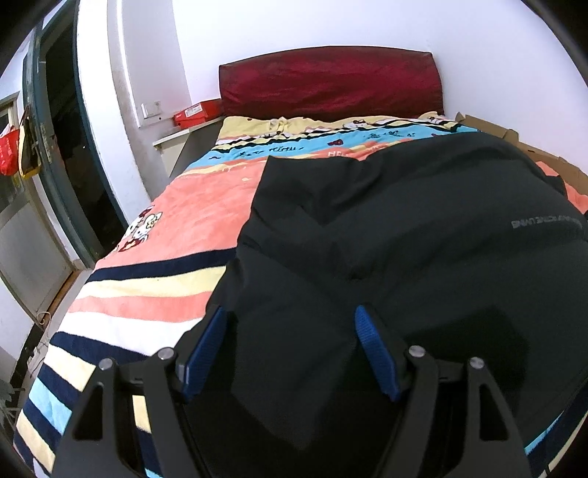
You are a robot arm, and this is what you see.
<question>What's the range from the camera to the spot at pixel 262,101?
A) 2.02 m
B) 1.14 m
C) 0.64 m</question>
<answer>B</answer>
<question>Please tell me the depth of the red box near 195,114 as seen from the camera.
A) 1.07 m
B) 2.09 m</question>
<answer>A</answer>
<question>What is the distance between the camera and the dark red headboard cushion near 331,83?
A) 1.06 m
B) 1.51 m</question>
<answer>A</answer>
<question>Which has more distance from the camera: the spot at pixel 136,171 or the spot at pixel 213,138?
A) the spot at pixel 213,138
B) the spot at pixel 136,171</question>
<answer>A</answer>
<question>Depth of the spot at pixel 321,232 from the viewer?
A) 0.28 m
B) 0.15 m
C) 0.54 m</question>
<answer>B</answer>
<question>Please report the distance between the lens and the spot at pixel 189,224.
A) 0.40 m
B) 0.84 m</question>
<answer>A</answer>
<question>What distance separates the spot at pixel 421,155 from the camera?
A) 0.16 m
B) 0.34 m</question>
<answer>A</answer>
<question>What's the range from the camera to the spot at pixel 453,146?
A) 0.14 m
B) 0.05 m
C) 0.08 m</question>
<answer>A</answer>
